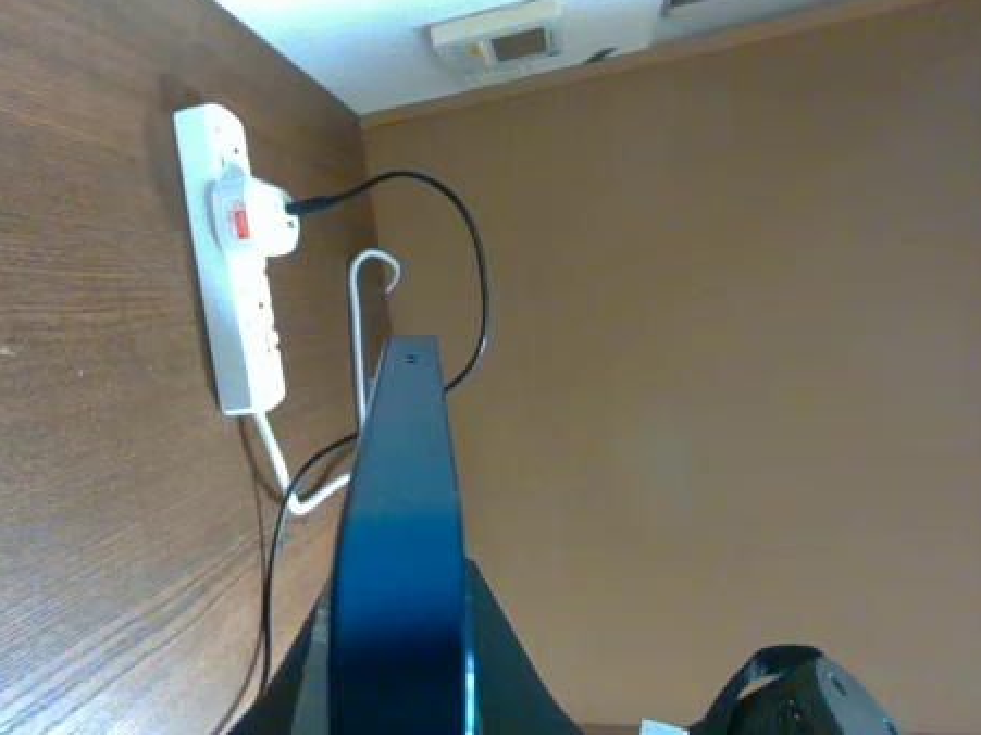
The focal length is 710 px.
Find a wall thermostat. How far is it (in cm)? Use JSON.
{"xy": [492, 40], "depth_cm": 67.9}
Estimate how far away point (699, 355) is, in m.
0.825
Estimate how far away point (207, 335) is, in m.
0.458
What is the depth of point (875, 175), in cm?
77.8
